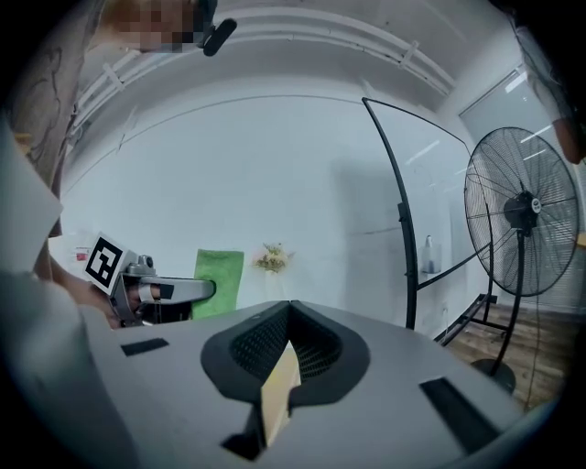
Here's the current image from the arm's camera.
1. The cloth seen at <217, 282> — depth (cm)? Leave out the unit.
19.1
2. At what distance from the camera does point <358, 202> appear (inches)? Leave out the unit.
29.7
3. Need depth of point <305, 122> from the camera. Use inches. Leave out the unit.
31.7
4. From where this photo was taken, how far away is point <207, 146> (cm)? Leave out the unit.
71.9
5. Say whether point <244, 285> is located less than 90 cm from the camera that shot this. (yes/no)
yes
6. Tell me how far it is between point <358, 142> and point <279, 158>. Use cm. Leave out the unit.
58.5
